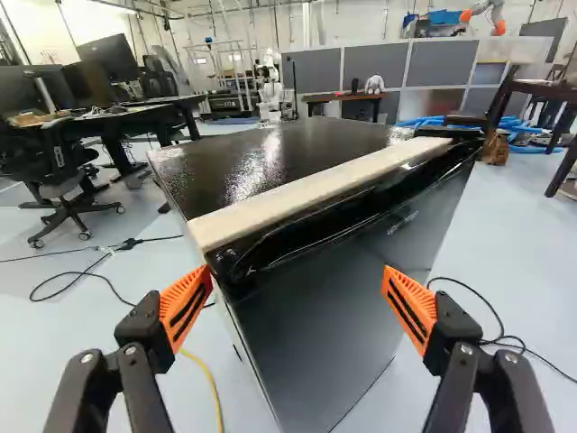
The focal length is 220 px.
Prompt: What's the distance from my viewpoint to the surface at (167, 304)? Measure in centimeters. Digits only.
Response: 12.9

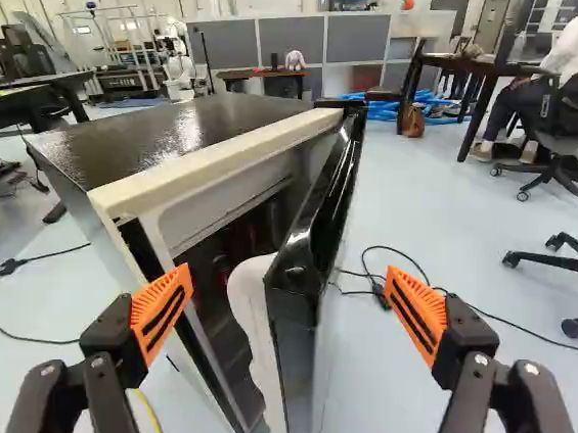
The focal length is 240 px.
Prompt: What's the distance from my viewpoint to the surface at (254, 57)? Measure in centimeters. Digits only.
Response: 305.0

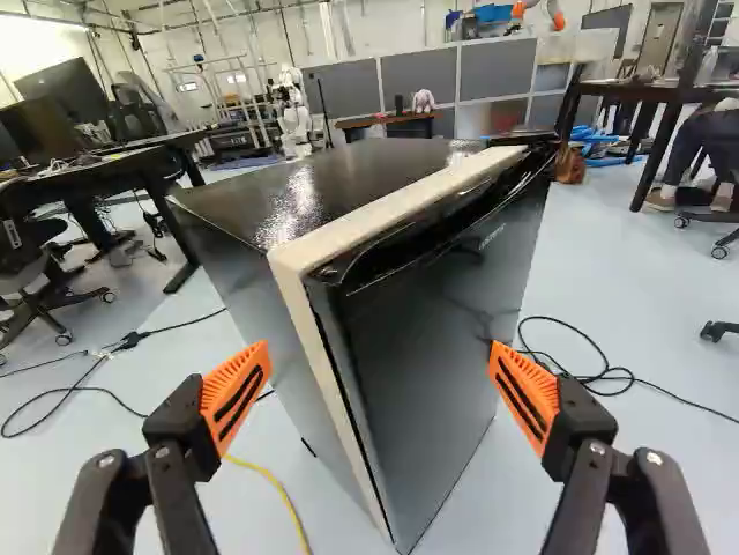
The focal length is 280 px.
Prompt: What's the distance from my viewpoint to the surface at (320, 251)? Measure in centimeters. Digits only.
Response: 21.4

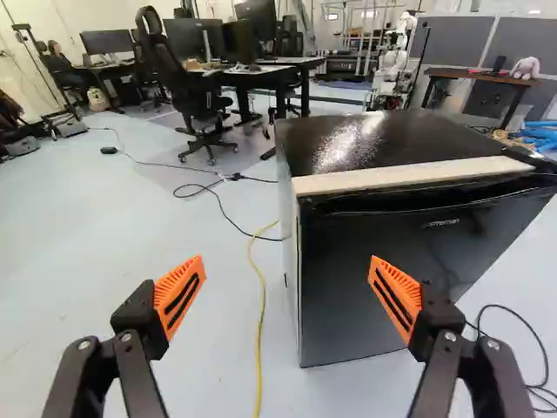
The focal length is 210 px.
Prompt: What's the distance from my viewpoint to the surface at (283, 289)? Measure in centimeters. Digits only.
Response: 104.8

